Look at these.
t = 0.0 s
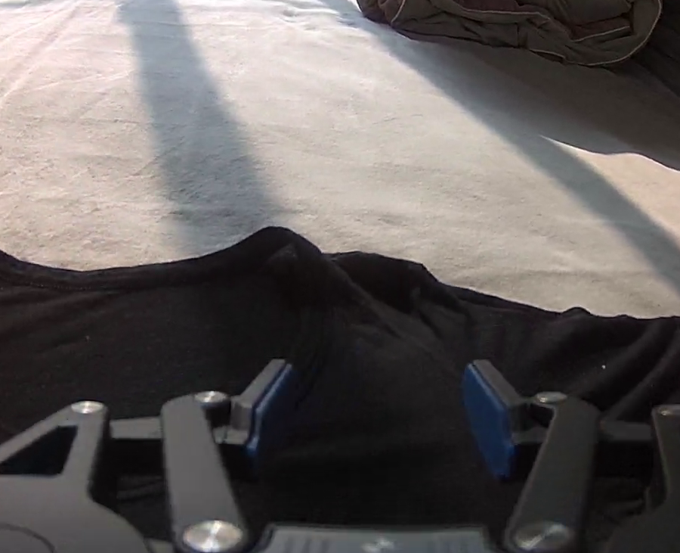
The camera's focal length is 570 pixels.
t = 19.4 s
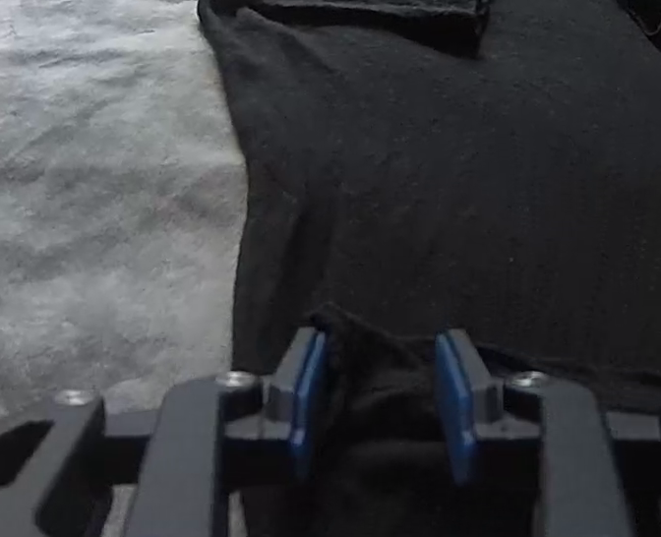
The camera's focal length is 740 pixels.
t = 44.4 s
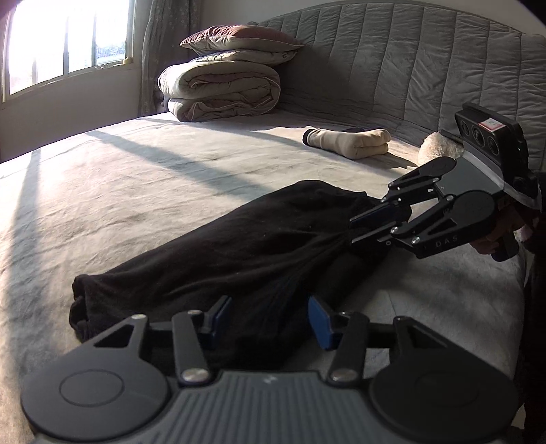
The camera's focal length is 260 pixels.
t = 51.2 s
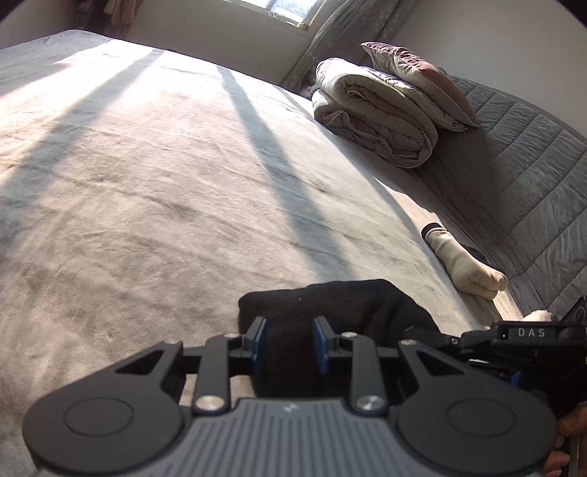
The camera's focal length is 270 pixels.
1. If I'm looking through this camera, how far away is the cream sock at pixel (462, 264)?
about 18 inches
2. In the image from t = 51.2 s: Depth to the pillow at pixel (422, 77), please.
about 30 inches
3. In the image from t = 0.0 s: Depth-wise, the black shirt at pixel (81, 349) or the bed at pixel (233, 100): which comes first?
the black shirt
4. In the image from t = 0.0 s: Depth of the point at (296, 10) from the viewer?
about 30 inches
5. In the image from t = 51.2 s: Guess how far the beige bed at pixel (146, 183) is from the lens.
about 10 inches
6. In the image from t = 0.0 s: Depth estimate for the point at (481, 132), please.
about 20 inches
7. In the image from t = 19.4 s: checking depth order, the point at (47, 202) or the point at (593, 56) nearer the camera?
the point at (47, 202)
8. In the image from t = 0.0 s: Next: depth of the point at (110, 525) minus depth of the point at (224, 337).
about -8 inches
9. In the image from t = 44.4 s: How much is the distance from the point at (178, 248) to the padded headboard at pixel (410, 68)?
about 39 inches
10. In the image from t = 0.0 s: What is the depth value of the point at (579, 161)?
about 19 inches
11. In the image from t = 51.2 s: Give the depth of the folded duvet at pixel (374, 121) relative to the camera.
about 36 inches
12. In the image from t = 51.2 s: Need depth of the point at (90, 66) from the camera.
about 18 inches
